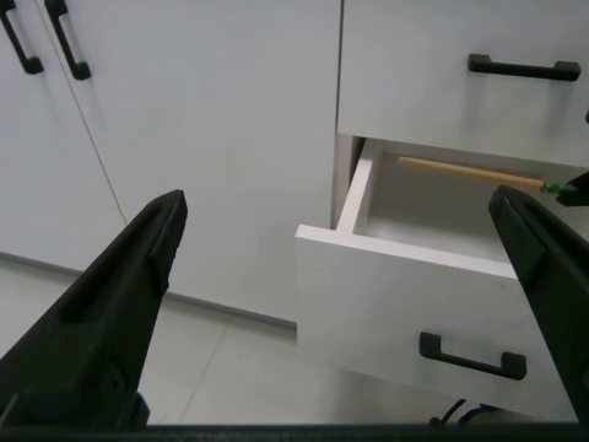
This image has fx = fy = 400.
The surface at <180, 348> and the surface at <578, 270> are 0.838 m apart.
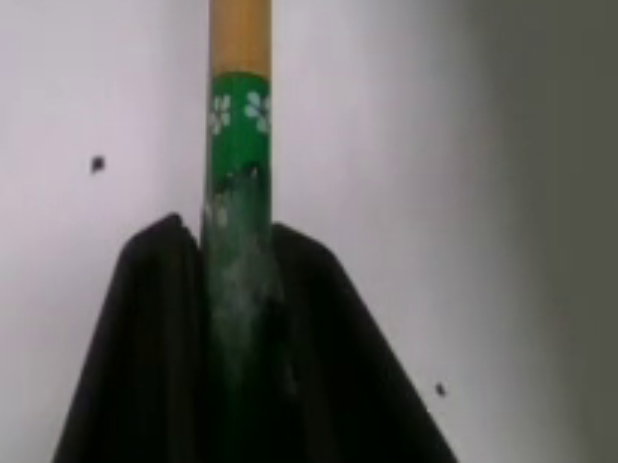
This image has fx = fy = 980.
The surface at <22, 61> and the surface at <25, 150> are 0.021 m apart.
